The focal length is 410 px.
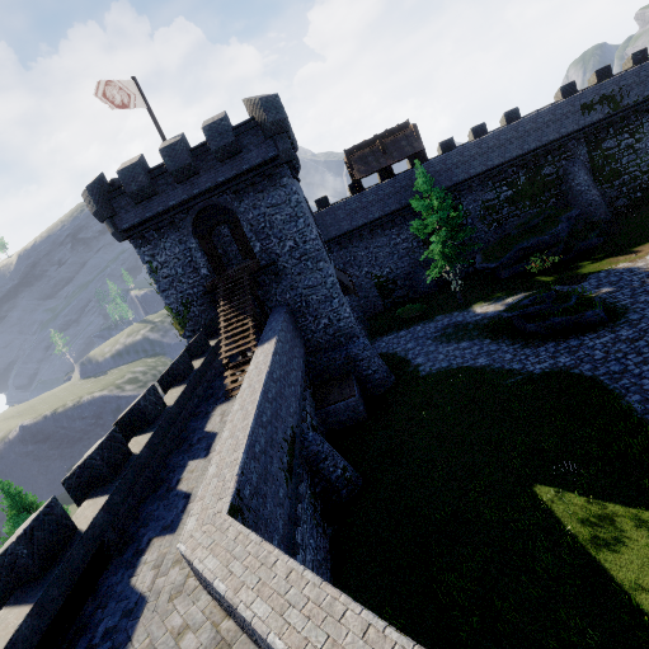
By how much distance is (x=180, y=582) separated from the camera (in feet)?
26.6

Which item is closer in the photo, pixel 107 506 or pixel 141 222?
pixel 107 506

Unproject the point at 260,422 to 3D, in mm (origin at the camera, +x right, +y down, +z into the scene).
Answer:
(-1848, 2790, 11596)

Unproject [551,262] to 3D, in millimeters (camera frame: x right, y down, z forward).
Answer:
(15728, -4372, 29351)

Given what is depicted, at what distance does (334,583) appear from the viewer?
1372 centimetres

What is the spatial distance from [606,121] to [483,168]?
990 centimetres

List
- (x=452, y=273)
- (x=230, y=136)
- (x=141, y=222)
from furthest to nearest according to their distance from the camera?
(x=452, y=273)
(x=141, y=222)
(x=230, y=136)

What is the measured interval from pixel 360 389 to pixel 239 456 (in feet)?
50.3

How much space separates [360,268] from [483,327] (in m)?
14.0

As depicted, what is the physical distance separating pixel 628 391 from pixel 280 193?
17772 millimetres

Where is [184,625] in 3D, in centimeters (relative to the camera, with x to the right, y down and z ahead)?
(-249, 533, 715)

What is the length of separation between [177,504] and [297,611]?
649 centimetres

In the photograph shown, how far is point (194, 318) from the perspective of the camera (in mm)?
23827

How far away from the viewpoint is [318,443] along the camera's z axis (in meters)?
16.5

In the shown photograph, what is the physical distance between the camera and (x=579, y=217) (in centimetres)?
3530

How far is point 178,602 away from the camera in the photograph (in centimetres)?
767

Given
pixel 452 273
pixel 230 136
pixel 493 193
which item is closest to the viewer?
pixel 230 136

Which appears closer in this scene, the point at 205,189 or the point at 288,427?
the point at 288,427

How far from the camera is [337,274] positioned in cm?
2746

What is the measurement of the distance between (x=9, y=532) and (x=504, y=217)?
42275 millimetres

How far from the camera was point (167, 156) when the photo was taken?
20.2 m

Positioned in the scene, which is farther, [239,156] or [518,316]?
[518,316]

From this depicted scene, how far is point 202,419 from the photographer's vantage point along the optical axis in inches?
604
